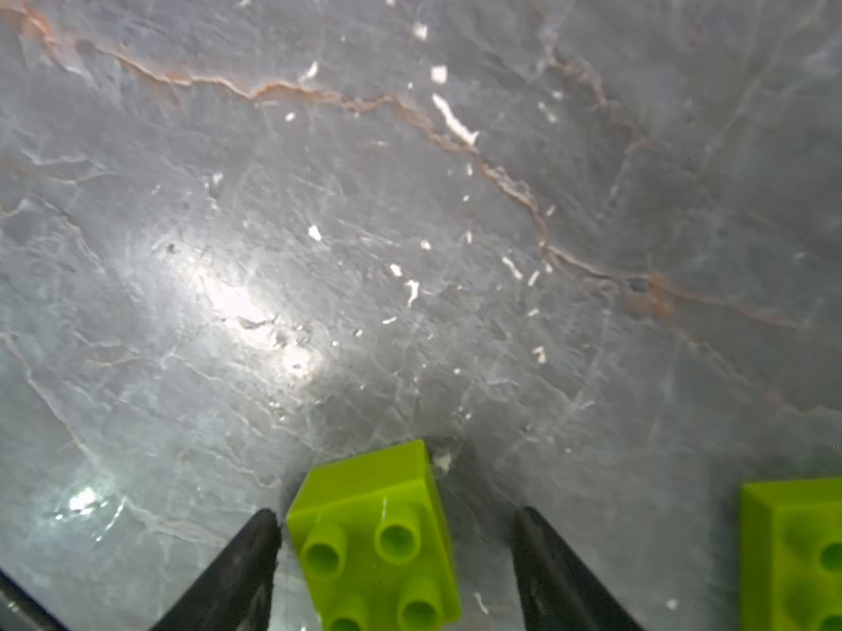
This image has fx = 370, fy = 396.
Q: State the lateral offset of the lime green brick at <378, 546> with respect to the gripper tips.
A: left: 0.5 cm
